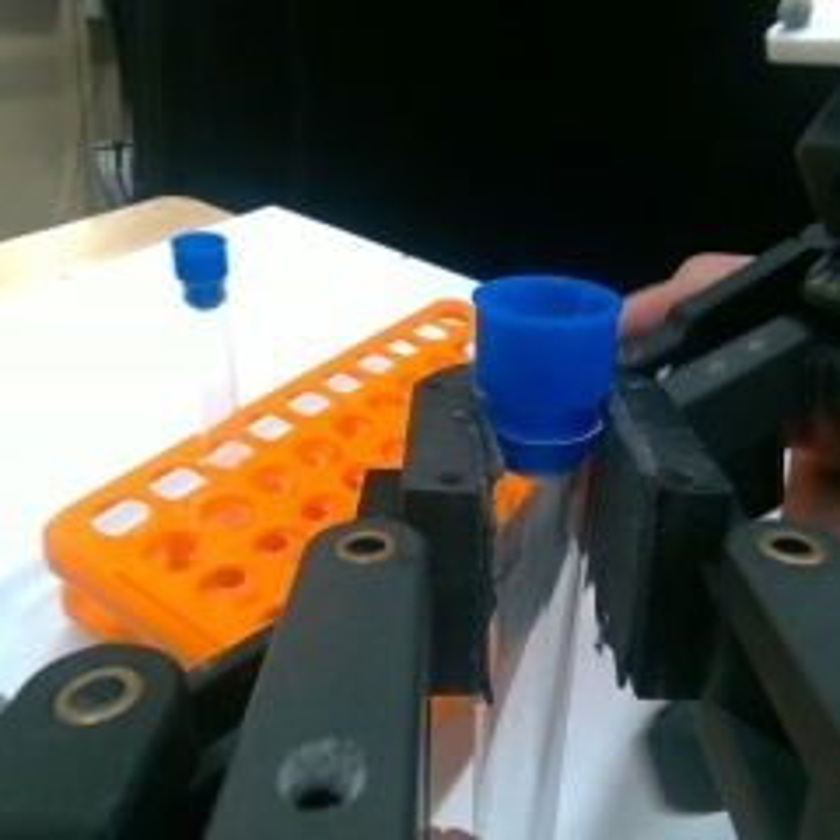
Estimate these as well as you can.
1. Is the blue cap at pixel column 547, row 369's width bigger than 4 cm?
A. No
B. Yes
A. No
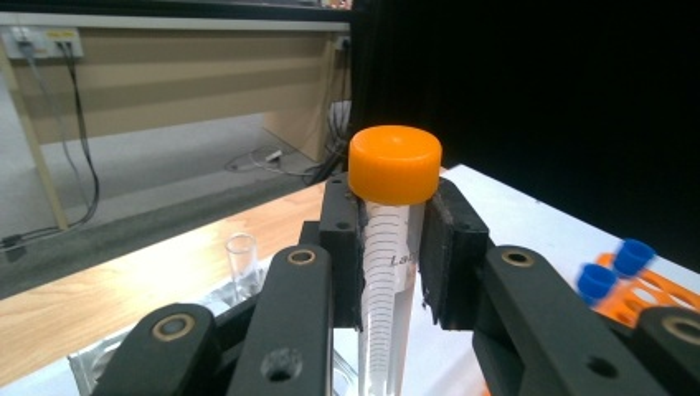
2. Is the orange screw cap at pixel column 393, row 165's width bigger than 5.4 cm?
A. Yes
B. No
B. No
